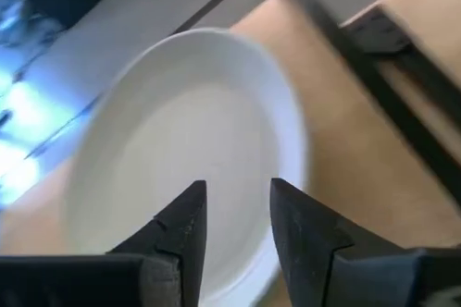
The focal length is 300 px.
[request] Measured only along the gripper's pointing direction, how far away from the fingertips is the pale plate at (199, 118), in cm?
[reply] ~12.9 centimeters
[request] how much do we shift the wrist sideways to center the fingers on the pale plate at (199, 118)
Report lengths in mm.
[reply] Left by 20 millimeters
